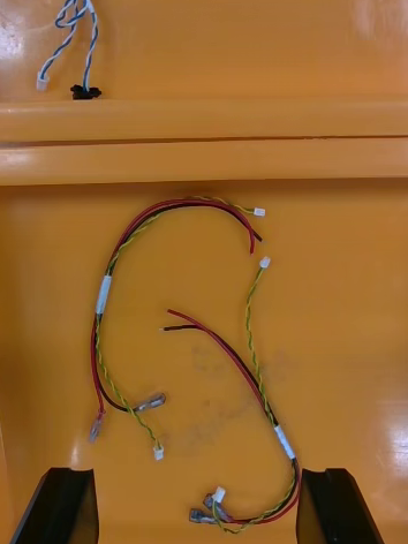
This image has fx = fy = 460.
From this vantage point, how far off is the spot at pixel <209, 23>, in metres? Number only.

0.221

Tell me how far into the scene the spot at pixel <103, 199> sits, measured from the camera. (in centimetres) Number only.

24.6

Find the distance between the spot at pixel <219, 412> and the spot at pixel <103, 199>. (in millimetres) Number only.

144

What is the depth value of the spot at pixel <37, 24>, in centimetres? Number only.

22.1

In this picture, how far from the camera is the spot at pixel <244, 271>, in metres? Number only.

0.255

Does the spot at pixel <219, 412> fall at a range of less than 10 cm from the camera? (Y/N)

N.

